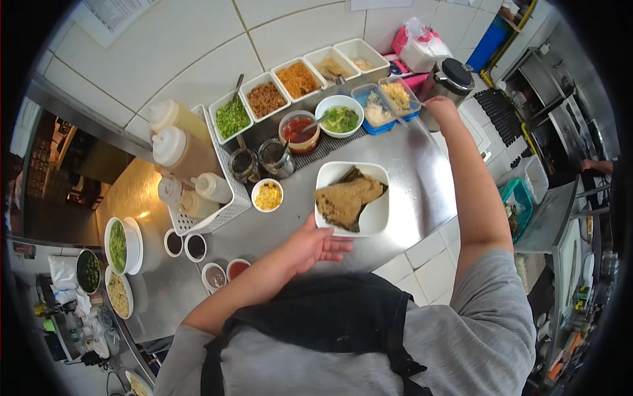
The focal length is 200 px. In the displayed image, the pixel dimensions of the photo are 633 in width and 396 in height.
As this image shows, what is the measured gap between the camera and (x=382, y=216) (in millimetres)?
391

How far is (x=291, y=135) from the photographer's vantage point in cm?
44.3

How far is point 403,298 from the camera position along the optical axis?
232 mm

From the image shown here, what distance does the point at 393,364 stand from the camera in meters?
0.14

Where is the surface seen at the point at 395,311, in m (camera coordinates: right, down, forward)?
(0.096, 0.128, 0.209)

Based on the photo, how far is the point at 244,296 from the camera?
0.30 metres

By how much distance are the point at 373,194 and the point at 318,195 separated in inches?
4.26

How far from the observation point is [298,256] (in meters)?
0.33

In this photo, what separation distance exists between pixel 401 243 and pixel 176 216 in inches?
19.51

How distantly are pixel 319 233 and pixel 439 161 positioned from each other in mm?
344

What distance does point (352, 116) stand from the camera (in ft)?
1.46

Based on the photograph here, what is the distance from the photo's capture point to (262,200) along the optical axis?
1.426ft

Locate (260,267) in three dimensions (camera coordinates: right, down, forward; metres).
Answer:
(-0.094, 0.104, 0.321)

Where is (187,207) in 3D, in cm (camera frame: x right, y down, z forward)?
(-23.5, 0.2, 31.4)

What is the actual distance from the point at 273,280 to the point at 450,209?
41.7 cm

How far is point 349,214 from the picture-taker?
1.264 ft
